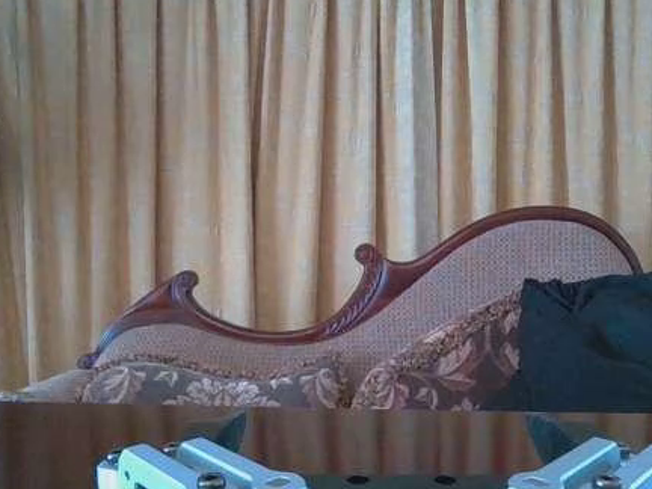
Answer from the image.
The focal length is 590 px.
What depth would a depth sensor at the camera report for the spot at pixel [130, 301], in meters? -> 2.41
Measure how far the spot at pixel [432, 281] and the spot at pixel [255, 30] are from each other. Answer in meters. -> 1.26
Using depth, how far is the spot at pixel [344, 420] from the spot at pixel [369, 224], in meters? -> 1.77
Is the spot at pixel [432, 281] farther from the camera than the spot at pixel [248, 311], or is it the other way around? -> spot at pixel [248, 311]
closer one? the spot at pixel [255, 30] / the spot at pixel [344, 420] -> spot at pixel [344, 420]
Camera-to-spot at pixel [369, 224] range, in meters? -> 2.26
